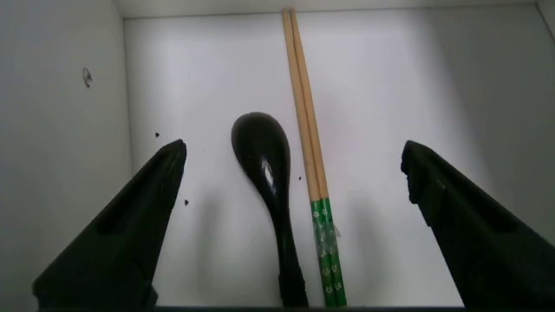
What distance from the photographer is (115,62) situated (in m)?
0.205

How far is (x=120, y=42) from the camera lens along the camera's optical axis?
0.218 m

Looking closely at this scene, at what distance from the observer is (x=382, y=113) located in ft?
0.731

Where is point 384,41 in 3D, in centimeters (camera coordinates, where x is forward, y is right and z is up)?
(24.1, 9.2, 9.9)

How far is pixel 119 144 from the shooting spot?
0.195m

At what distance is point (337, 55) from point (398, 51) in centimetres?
5.3

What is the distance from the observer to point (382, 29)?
244mm

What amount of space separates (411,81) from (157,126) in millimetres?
205

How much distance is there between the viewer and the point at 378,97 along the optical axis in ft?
0.740

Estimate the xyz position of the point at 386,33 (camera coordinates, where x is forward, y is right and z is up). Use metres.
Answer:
(0.243, 0.094, 0.107)

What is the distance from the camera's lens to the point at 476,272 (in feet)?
0.264

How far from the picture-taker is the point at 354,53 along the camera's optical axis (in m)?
0.235
